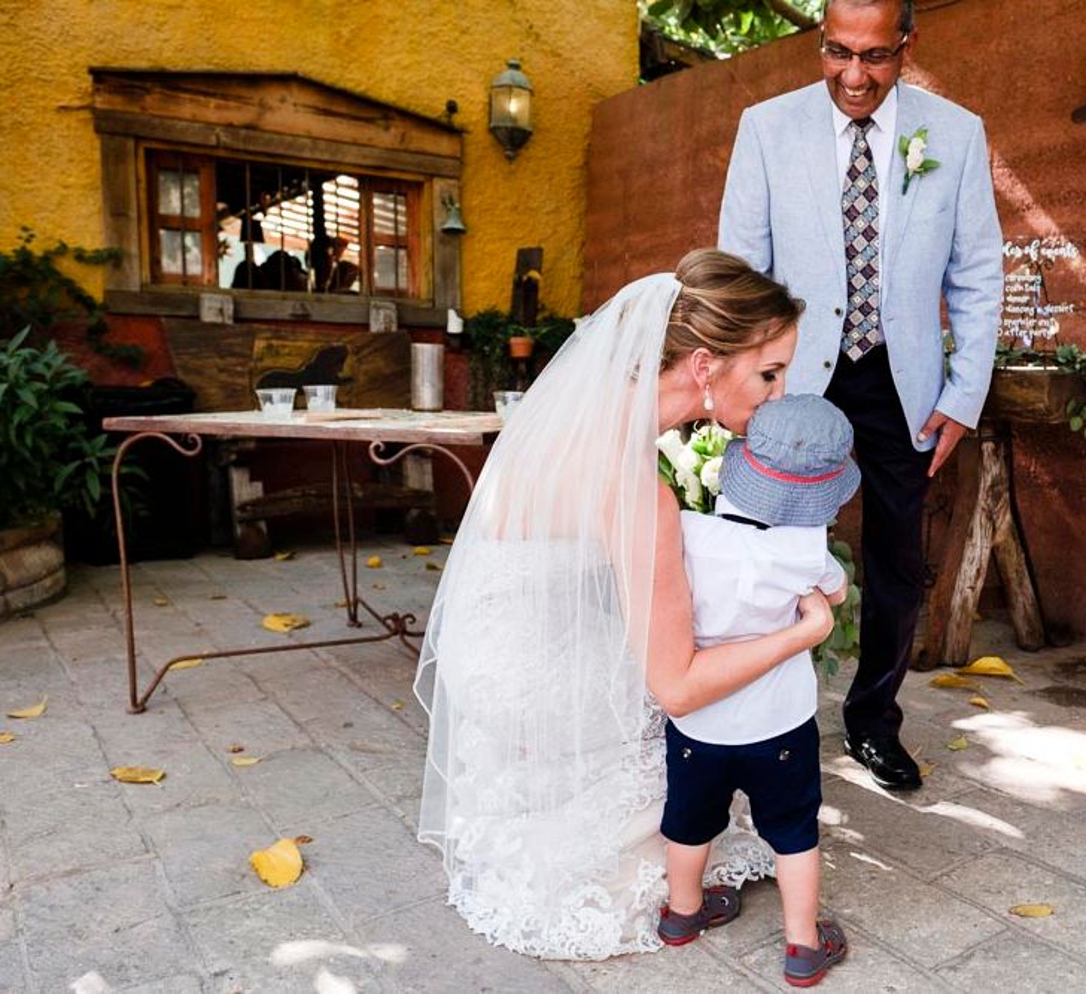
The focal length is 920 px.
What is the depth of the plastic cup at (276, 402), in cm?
317.0
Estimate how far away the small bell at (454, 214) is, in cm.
634.4
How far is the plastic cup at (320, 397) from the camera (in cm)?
344.7
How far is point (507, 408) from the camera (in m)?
3.102
